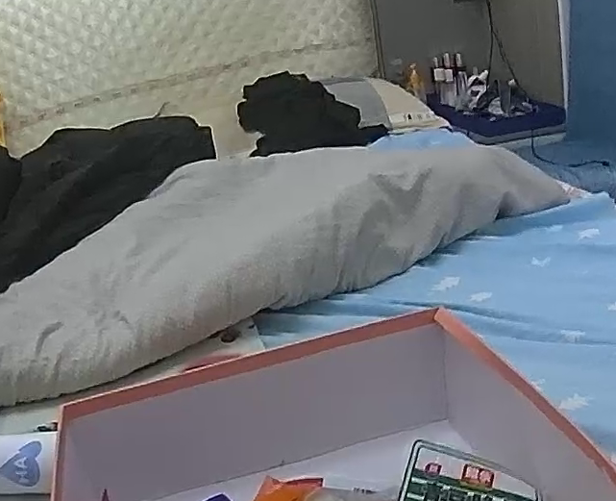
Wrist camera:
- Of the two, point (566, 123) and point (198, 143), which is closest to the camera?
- point (198, 143)
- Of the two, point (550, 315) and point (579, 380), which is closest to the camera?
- point (579, 380)
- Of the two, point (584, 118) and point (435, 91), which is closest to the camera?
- point (584, 118)
